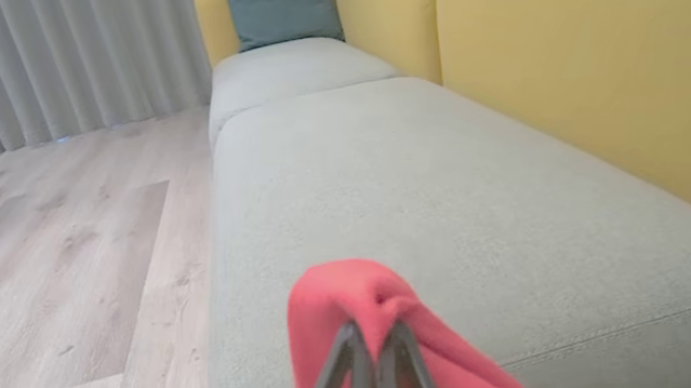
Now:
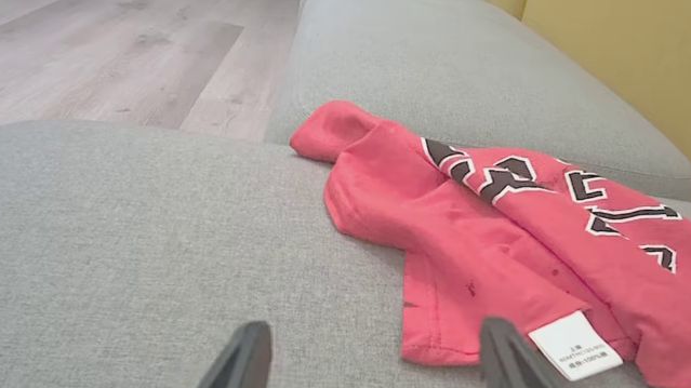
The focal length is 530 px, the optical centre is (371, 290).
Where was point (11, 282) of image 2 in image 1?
out of view
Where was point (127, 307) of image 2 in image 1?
out of view
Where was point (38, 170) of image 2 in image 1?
out of view
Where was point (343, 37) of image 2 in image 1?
[260, 237]
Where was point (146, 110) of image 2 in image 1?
[90, 340]
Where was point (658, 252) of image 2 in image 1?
out of view
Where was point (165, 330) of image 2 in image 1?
out of view
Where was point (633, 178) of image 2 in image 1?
out of view
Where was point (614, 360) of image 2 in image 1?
out of view
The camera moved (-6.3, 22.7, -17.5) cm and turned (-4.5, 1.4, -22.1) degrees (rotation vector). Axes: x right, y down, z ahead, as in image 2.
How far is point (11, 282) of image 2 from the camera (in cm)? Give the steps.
In image 1: out of view, so can't triangulate
Depth by eye ≈ 24.2 cm
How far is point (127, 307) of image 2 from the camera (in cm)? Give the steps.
In image 1: out of view, so can't triangulate
Depth by eye ≈ 23.8 cm
